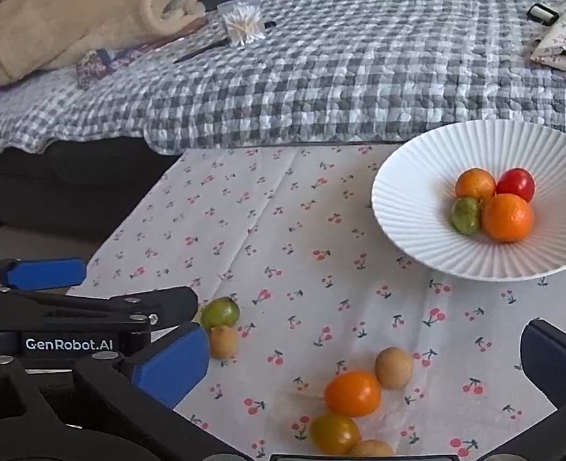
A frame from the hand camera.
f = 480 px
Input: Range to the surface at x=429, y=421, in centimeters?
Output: Roughly 28.9cm from the viewpoint.
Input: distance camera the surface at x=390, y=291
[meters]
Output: The surface at x=390, y=291 sits about 0.382m away.
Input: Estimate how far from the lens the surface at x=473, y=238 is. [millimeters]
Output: About 384mm from the camera.
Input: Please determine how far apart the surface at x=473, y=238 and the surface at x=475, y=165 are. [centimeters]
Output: 9.4cm
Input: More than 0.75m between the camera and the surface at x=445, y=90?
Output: nope
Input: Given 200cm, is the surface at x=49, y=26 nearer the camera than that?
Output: yep
